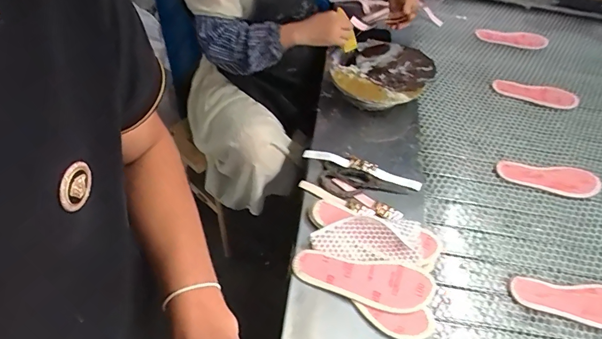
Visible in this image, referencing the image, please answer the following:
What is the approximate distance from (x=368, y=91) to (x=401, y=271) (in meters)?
0.420

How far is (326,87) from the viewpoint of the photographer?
0.991 m

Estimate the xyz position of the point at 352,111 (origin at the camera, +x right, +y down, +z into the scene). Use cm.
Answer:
(12.7, -14.3, 97.0)

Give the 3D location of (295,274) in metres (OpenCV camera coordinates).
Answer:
(-0.009, 0.187, 0.698)

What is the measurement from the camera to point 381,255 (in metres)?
0.715

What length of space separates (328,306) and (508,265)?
14.71 inches

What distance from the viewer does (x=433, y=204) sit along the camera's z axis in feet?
2.746

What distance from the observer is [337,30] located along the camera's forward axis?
843 mm

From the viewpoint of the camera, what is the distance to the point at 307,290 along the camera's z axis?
685 mm

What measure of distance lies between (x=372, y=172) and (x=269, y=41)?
36.6 cm

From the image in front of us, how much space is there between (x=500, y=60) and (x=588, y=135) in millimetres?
400

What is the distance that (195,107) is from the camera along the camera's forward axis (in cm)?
112.3

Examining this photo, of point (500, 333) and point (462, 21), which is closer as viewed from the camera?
point (500, 333)

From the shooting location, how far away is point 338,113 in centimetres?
97.5

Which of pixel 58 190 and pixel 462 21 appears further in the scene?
pixel 462 21

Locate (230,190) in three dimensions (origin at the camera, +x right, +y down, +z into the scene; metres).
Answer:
(-0.190, 0.055, 1.056)

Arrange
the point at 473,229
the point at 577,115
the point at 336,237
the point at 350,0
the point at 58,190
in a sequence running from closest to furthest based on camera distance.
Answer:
the point at 58,190
the point at 336,237
the point at 473,229
the point at 577,115
the point at 350,0

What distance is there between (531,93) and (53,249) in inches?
45.24

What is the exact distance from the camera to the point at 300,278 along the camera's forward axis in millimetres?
694

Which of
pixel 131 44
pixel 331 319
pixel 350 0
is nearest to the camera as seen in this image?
pixel 131 44

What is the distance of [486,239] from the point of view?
0.803 metres

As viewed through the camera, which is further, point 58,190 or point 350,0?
point 350,0

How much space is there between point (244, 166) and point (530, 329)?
25.87 inches
